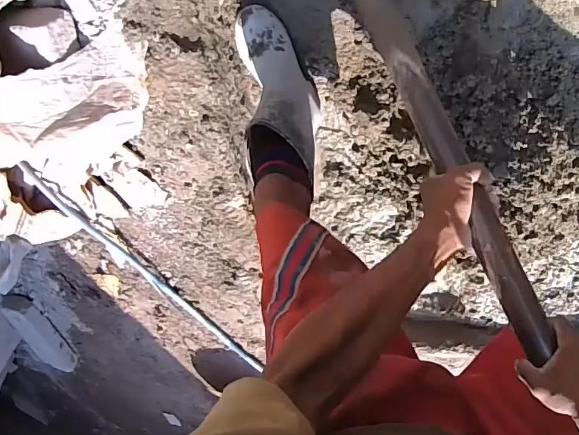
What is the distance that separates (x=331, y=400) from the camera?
37.3 centimetres

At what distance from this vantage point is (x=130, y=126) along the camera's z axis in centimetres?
86.6

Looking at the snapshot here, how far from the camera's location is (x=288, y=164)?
2.346 ft

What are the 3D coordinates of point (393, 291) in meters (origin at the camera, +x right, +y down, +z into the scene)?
(0.090, 0.065, 0.406)

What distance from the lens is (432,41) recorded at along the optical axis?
2.584ft

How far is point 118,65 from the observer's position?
80.1 cm

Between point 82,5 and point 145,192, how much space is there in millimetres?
402

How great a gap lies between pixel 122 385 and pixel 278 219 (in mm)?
1641

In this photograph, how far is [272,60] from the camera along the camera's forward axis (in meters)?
0.812

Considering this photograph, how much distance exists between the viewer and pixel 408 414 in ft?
1.705

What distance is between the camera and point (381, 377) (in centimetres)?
52.8

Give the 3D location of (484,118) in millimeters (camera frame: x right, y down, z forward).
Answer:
(340, -177, 762)

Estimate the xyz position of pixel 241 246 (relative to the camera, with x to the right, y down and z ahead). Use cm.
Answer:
(-10.6, 6.1, 101.8)

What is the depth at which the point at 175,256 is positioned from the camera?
114.0 centimetres
